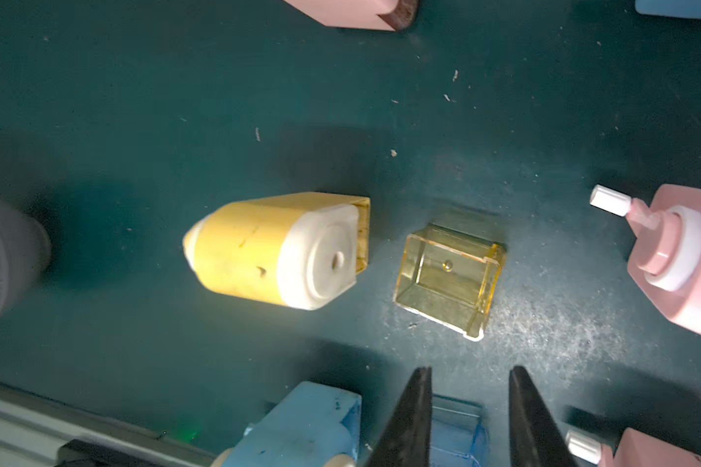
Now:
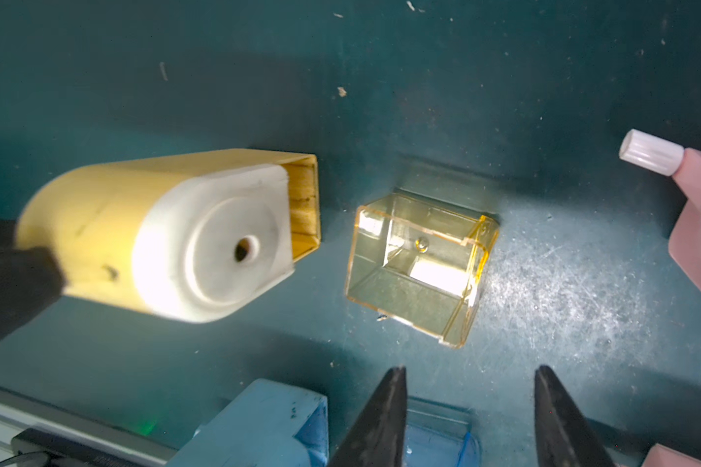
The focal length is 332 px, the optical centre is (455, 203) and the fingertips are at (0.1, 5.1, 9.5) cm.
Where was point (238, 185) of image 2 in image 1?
[335, 217]
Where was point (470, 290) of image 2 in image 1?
[486, 300]
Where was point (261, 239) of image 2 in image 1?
[344, 255]
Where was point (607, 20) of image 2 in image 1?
[579, 113]
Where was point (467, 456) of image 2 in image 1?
[477, 446]
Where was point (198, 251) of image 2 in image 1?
[315, 259]
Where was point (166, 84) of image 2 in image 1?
[256, 143]
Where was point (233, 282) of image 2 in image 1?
[329, 283]
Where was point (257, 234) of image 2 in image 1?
[343, 251]
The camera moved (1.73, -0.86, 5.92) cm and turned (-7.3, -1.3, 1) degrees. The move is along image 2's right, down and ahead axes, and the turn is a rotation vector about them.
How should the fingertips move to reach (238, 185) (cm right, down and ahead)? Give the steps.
Match in image 1: (335, 217)
Lens distortion: small
Without the rotation = (335, 217) rotated by (7.3, 1.3, -1) degrees = (343, 177)
Parallax in x = 343 - 238 = 105 px
Pixels from centre = 343 - 455 = -112 px
Depth = (focal length * move right - pixels from centre * move ahead) / parallax = (332 * 1.73 - (-112) * 5.92) / 105 = (574.36 - (-663.04)) / 105 = 1237.4 / 105 = 11.8 cm
Right of the camera = (x - centre x) * depth / focal length = (238 - 455) * 11.8 / 332 = -7.7 cm
Down from the camera = (y - centre y) * depth / focal length = (185 - 203) * 11.8 / 332 = -0.6 cm
Offset = (right, down, depth) - fingertips = (-7.7, -0.6, 11.8) - (0.1, 5.1, 9.5) = (-7.8, -5.7, 2.3) cm
Between the fingers? no
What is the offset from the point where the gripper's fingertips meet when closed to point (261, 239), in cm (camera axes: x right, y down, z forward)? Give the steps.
Match in image 1: (344, 255)
Lens distortion: small
Without the rotation = (344, 255) rotated by (7.3, 1.3, -1) degrees = (354, 214)
Parallax in x = 354 - 261 = 93 px
Pixels from centre = 354 - 455 = -101 px
Depth = (focal length * move right - pixels from centre * move ahead) / parallax = (332 * 1.73 - (-101) * 5.92) / 93 = (574.36 - (-597.92)) / 93 = 1172.28 / 93 = 12.6 cm
Right of the camera = (x - centre x) * depth / focal length = (261 - 455) * 12.6 / 332 = -7.4 cm
Down from the camera = (y - centre y) * depth / focal length = (239 - 203) * 12.6 / 332 = 1.4 cm
Offset = (right, down, depth) - fingertips = (-7.4, 1.4, 12.6) - (0.1, 5.1, 9.5) = (-7.5, -3.7, 3.1) cm
Between the fingers? no
